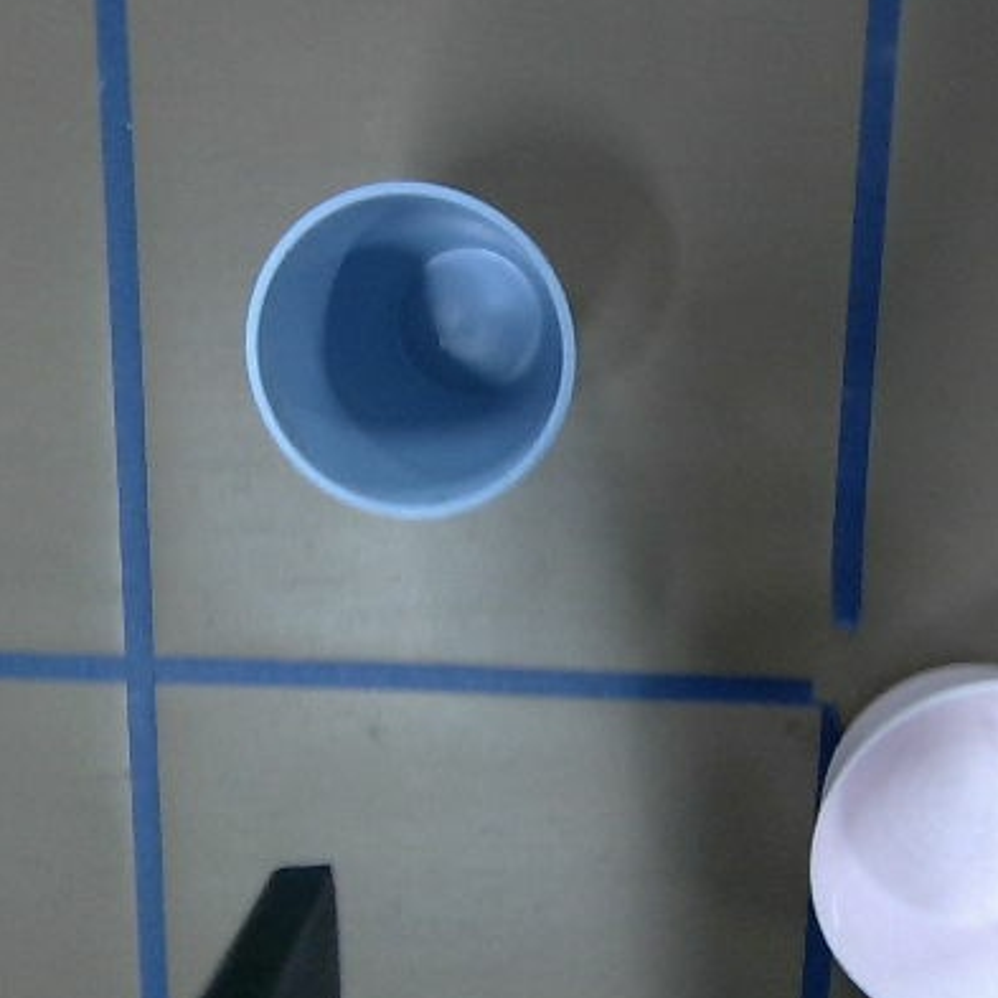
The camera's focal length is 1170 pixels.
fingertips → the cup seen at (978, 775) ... 27.0 cm
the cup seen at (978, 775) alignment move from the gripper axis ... right by 11.3 cm and down by 7.8 cm
